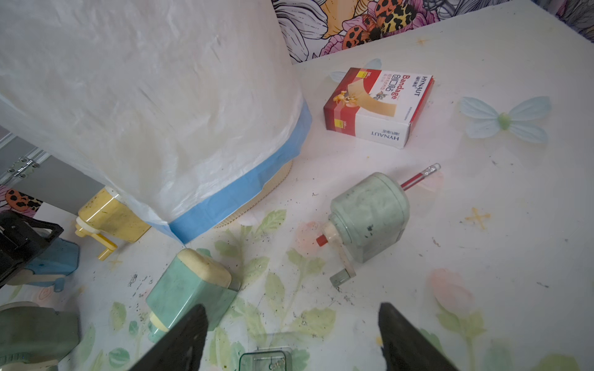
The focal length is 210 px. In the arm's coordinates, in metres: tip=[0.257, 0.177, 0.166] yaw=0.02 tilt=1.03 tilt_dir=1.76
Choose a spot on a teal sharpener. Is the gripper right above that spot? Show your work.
Teal sharpener: pixel (196, 281)
Spot straight below the gripper: (331, 322)
Gap right in the picture ≈ -0.122 m
Gap up in the picture ≈ 0.030 m
Picture right, in the arm's axes = (cos(yaw), sin(yaw)) = (cos(0.02), sin(0.02)) = (1.000, 0.020)
Picture up, in the arm's axes = (-sin(yaw), cos(yaw)) = (-0.020, 1.000)
Move = gap right × picture right + gap up × picture up = -0.122 × (1.000, 0.020) + 0.030 × (-0.020, 1.000) = (-0.123, 0.028) m
Target = tip + move = (0.257, 0.177) + (-0.123, 0.028) = (0.134, 0.205) m
Length of the move = √((-0.123)² + 0.028²) = 0.126 m
Lined up (within 0.02 m)? 0.126 ≥ 0.02, so no
